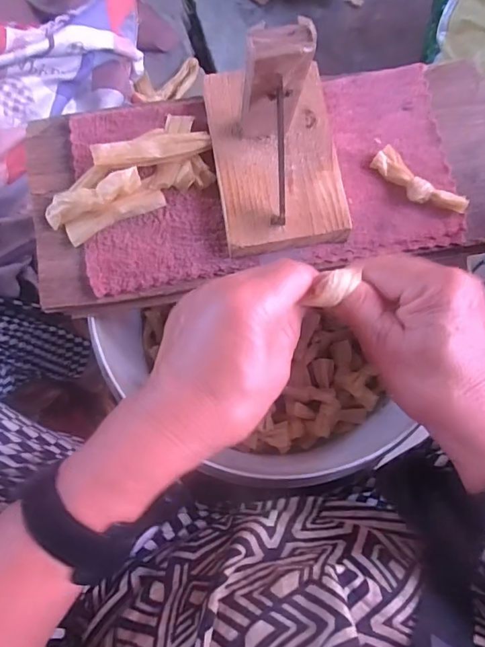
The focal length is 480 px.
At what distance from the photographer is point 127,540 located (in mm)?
252

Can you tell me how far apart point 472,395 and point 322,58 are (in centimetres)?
68.8

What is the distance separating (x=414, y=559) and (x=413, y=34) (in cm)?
80.6

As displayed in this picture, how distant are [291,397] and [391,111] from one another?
268 millimetres

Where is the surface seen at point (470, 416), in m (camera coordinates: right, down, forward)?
(0.112, 0.046, 0.238)

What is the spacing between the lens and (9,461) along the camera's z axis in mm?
315

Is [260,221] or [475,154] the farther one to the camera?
[475,154]

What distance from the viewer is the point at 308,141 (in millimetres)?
360

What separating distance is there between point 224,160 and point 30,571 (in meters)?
0.29

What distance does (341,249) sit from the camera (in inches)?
14.30

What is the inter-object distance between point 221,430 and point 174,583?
0.11 m

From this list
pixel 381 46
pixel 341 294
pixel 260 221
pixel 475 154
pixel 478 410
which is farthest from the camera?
pixel 381 46

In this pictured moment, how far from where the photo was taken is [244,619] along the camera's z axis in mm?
248

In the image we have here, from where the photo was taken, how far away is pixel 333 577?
0.25 metres

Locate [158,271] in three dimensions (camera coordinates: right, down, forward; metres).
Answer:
(-0.062, -0.039, 0.358)

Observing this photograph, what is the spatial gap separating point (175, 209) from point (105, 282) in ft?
0.25

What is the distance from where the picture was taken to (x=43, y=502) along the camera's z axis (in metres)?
0.23

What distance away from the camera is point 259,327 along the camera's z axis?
240mm

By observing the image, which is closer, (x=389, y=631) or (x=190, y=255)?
(x=389, y=631)

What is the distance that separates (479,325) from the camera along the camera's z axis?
0.25 meters

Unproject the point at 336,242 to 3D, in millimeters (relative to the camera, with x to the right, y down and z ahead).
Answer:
(71, -60, 361)

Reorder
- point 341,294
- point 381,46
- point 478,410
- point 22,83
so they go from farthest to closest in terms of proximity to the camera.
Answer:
1. point 381,46
2. point 22,83
3. point 341,294
4. point 478,410

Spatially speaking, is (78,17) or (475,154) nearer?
(475,154)
